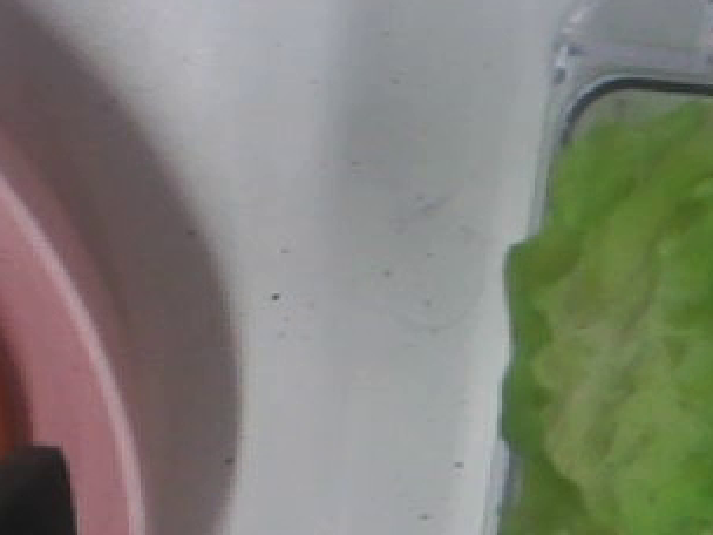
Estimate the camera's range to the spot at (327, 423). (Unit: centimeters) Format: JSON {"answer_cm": 22.6}
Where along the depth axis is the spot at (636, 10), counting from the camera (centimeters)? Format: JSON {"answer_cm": 19.8}
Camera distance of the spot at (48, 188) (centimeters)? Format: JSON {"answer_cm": 21.0}
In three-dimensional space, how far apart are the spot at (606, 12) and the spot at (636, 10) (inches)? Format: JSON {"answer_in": 0.2}
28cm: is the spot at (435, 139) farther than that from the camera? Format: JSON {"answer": false}
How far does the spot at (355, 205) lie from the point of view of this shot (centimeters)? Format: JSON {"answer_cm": 21.4}
